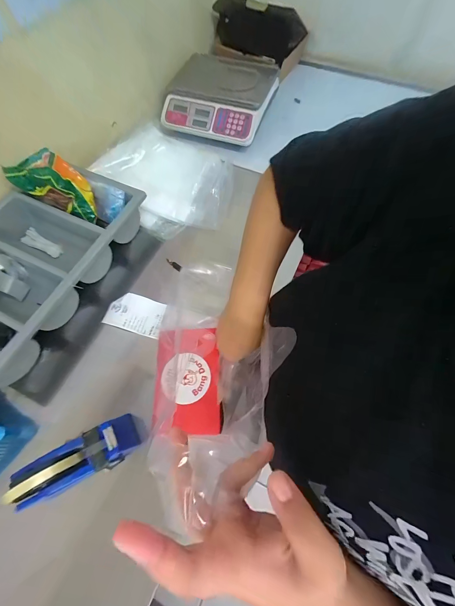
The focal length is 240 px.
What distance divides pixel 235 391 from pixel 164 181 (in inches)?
23.79

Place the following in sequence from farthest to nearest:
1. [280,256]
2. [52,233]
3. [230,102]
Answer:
[230,102] → [52,233] → [280,256]

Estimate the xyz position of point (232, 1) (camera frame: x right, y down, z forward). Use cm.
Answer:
(1.8, -103.1, 82.7)

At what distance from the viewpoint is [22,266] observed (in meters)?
0.535

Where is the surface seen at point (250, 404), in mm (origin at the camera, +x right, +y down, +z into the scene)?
(34, 151, 357)

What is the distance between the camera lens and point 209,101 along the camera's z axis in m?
0.766

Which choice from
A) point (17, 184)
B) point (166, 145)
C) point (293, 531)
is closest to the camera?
point (293, 531)

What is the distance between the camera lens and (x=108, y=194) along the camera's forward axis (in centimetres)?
54.7

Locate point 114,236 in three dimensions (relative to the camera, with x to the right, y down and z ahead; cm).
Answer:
(-25.3, -14.9, 53.9)

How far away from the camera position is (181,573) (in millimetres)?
115

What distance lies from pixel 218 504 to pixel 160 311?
0.407 meters

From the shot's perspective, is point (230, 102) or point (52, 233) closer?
point (52, 233)

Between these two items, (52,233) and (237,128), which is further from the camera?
(237,128)

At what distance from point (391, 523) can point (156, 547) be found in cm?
16.2

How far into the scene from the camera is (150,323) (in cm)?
51.8

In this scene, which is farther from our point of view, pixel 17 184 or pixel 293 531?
pixel 17 184

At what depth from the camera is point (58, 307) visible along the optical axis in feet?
1.587

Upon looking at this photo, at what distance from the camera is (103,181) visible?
0.553 m

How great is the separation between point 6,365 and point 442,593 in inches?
23.38

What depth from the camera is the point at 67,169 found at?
20.40 inches

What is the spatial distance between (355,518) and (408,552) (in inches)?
1.33

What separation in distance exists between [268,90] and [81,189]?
2.436 ft

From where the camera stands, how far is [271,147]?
1.136m
